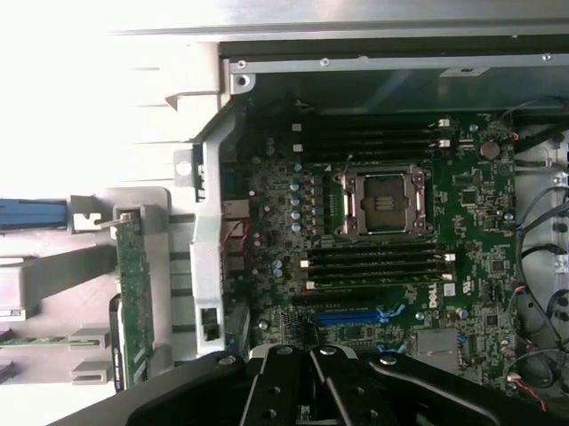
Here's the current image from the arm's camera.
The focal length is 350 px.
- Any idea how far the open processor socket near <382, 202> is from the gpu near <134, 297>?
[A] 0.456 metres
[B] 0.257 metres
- B
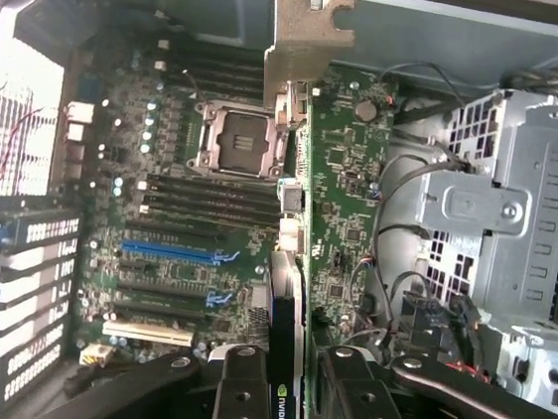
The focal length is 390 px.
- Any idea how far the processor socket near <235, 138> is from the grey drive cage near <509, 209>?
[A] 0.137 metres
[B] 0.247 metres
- B
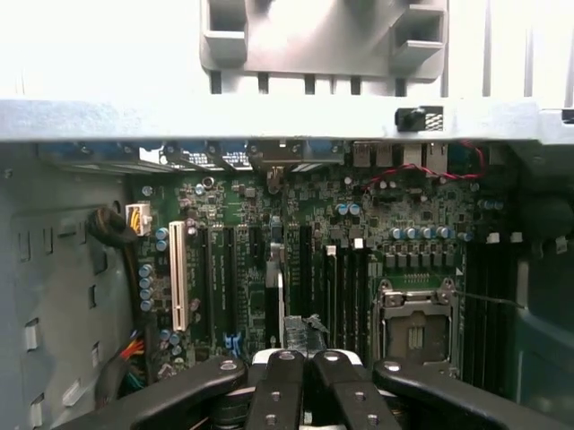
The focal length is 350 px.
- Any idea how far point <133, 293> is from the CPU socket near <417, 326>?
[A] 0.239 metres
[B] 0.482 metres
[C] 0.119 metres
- A
